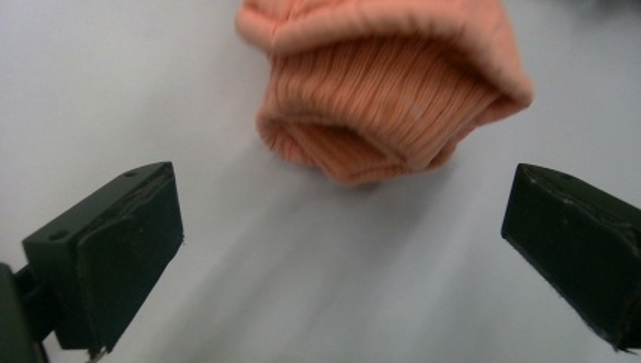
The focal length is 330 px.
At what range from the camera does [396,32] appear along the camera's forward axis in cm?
9.3

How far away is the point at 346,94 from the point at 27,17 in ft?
0.613

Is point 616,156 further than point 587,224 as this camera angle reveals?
Yes

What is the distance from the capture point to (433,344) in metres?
0.136

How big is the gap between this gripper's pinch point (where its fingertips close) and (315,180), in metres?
0.048

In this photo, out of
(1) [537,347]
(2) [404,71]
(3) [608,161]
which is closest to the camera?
(2) [404,71]

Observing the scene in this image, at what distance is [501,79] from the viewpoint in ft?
0.333

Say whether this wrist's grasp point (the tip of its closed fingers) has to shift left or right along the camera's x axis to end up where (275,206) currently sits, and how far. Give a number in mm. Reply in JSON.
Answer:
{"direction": "left", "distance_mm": 30}

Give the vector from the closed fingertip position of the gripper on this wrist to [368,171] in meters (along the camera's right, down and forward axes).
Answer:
(0.010, -0.006, 0.026)

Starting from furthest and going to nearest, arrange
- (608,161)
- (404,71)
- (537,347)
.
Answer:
(608,161), (537,347), (404,71)

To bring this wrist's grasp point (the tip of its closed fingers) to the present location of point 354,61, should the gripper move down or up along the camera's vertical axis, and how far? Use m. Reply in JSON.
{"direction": "up", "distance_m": 0.040}

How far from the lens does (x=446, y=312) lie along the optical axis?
14.2 cm

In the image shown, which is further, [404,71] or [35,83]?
[35,83]

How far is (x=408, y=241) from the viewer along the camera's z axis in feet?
0.500

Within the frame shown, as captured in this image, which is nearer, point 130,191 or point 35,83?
point 130,191

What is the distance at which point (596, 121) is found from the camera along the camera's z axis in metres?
0.197

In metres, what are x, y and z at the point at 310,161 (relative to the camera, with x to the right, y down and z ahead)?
(-0.005, -0.010, 0.156)

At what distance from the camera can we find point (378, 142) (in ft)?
0.377

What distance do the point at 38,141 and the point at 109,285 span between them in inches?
5.24

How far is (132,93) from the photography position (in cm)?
16.3

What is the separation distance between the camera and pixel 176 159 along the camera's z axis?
15.3 centimetres

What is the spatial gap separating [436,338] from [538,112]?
14.6 cm

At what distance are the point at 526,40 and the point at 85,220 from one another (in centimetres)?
26.0

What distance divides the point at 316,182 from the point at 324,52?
0.068 metres

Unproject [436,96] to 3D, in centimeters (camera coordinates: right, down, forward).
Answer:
(3.7, -2.7, 10.4)

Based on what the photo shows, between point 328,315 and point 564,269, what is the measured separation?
89 millimetres

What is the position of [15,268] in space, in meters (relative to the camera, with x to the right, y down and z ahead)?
(-0.119, 0.034, 0.127)
